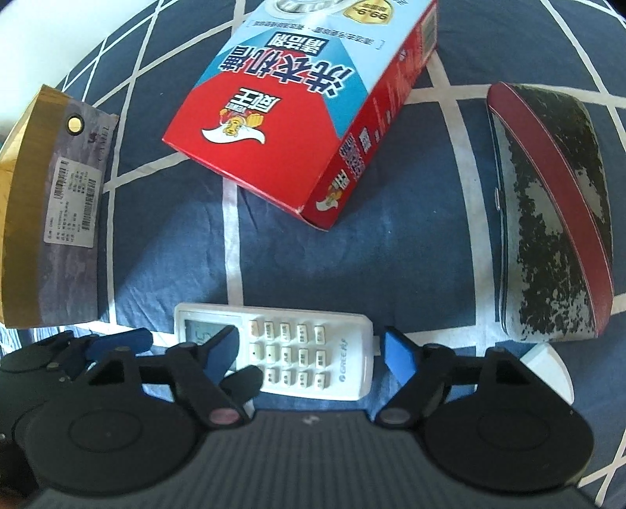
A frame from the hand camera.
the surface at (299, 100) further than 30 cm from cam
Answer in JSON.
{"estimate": false}

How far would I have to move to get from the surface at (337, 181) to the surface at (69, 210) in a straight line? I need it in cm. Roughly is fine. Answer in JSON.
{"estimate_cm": 26}

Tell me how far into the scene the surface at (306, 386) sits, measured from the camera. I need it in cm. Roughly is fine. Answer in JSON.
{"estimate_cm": 15}

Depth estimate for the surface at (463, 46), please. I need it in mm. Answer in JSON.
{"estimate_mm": 140}

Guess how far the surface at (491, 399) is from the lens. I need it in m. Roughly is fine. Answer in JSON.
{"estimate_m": 0.05}

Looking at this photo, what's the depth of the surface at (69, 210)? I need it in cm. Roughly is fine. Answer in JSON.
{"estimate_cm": 21}

